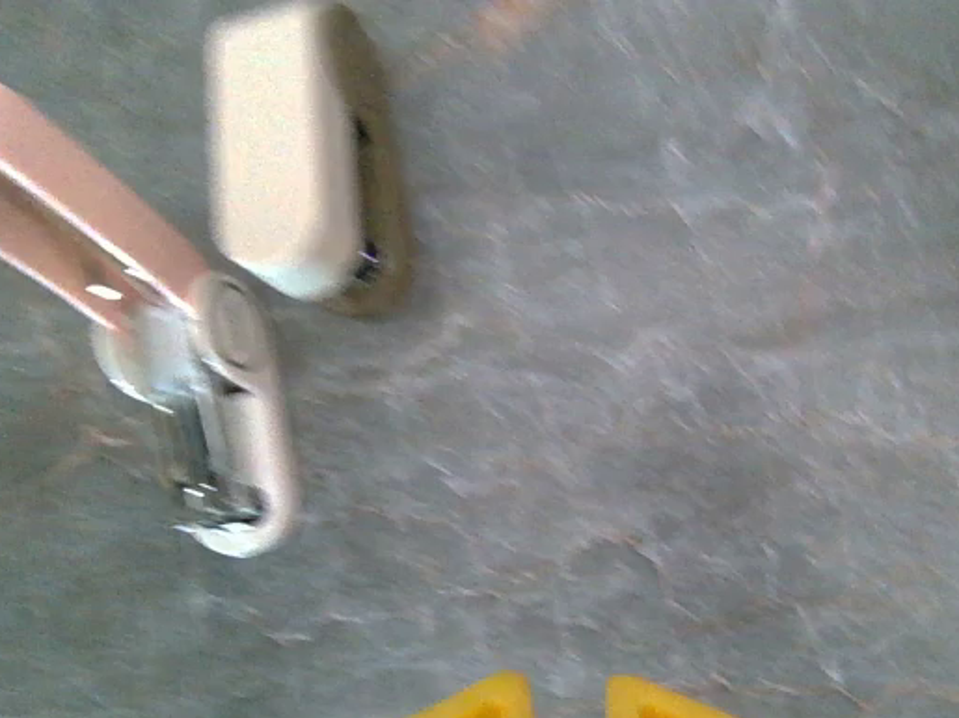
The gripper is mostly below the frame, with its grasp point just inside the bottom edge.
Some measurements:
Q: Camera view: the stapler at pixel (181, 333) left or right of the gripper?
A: left
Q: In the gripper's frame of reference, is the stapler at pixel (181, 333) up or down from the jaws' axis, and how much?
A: up 2.2 cm
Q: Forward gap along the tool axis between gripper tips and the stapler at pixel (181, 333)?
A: 9.0 cm
